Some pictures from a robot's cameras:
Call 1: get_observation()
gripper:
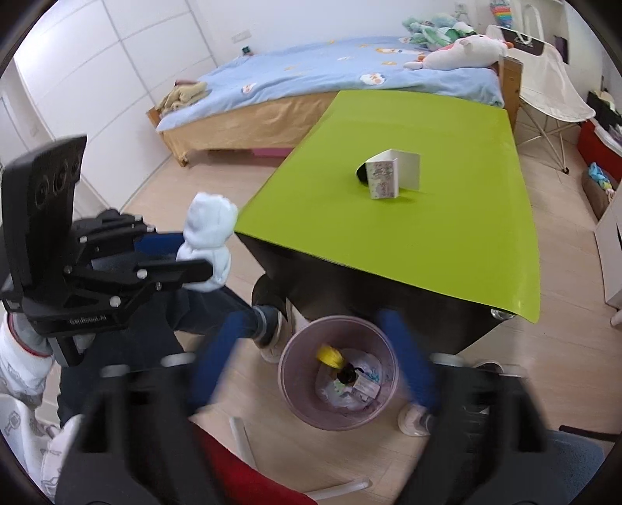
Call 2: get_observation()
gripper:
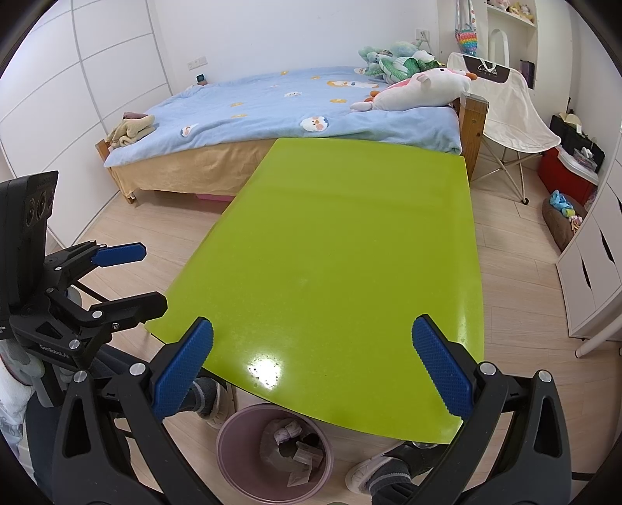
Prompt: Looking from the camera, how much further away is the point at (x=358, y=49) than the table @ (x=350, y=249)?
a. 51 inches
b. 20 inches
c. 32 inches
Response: c

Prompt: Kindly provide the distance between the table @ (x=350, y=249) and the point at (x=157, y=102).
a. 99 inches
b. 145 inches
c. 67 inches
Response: a

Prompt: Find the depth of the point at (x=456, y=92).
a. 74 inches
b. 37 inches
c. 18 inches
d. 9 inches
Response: c

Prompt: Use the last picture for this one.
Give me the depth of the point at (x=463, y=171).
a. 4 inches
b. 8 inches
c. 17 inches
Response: c

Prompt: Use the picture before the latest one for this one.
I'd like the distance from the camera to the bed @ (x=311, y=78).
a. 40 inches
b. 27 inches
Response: b

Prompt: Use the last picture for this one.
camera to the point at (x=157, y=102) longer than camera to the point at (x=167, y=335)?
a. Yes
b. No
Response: a

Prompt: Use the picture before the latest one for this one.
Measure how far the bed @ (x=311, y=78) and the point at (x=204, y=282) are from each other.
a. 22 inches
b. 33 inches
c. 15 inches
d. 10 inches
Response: b

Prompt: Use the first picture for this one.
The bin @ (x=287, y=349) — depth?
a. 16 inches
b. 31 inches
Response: a

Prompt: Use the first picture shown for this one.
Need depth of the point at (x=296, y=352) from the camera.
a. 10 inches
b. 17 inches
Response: b

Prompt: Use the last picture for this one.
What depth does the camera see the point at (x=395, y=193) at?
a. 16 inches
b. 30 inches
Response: a

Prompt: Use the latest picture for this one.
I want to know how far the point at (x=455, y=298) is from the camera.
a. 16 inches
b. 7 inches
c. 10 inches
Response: c

